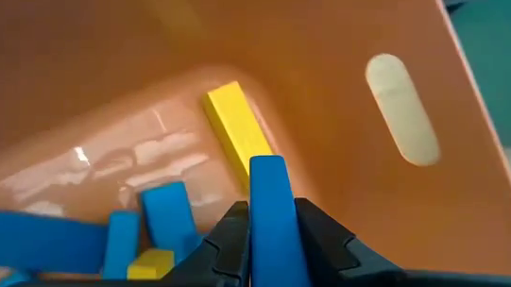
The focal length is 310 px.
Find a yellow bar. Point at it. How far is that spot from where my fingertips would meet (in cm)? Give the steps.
Where the fingertips would meet: at (262, 220), depth ≈ 11.0 cm
Yellow bar: at (238, 131), depth ≈ 19.5 cm
Forward = object depth − fingertip depth = 19.5 − 11.0 = 8.5 cm
Right of the fingertips ≈ -0.7 cm
Down from the fingertips ≈ -4.2 cm
Distance = √(forward² + right² + down²) = √(8.5² + (-0.7)² + (-4.2)²) = 9.5 cm
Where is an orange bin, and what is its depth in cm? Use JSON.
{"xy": [73, 77], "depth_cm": 12.3}
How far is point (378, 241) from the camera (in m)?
0.183
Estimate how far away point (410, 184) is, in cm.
16.5
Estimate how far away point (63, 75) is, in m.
0.118
